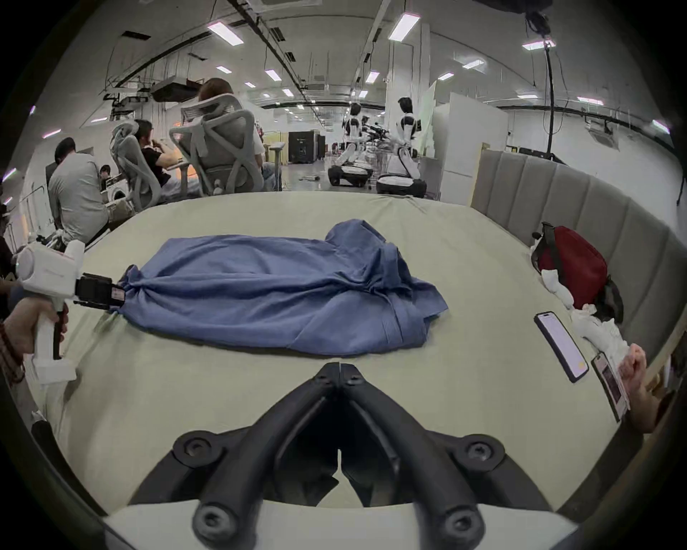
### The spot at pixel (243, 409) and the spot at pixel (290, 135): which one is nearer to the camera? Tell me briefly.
The spot at pixel (243, 409) sits closer.

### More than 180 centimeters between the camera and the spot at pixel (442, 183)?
yes

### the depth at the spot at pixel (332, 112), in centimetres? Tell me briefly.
Roughly 564.6 centimeters from the viewpoint.

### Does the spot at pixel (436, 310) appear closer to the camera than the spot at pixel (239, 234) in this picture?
yes

